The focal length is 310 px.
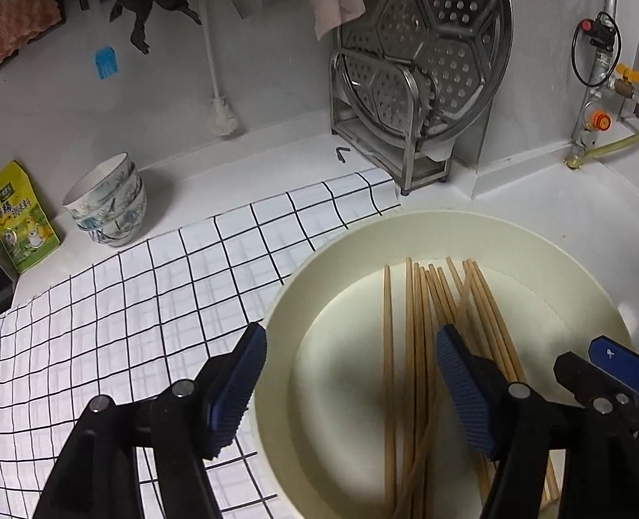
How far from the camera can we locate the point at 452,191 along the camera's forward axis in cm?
40.1

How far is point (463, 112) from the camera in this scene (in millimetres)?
266

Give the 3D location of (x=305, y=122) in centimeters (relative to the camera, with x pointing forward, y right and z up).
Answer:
(50.5, -2.8, 23.9)

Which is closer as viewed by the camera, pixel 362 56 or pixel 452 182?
pixel 362 56

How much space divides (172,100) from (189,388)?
17.92 inches

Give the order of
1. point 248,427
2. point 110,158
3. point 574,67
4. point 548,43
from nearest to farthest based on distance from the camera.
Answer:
1. point 248,427
2. point 548,43
3. point 574,67
4. point 110,158

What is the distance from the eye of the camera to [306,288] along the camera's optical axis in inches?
9.30

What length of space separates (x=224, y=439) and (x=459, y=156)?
427 millimetres

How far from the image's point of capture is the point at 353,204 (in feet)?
1.227

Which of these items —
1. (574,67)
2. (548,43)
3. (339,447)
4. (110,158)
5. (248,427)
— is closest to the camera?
(339,447)

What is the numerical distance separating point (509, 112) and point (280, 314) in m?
0.374

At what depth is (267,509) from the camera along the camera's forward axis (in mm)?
179

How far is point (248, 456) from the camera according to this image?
0.689 ft

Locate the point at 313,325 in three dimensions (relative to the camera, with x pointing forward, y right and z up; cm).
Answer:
(25.8, -0.5, -5.6)

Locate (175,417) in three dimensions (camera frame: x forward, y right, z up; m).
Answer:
(0.066, -0.038, -0.041)

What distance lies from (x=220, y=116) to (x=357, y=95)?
213 mm

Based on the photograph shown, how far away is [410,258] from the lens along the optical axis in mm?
288

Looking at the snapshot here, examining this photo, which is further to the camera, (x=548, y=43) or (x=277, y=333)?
(x=548, y=43)

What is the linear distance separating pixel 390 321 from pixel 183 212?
12.93 inches

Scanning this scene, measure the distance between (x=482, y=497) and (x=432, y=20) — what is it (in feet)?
1.442

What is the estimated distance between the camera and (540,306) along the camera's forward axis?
0.241 meters

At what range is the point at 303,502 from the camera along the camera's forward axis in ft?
0.446

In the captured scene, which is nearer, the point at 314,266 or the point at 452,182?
the point at 314,266
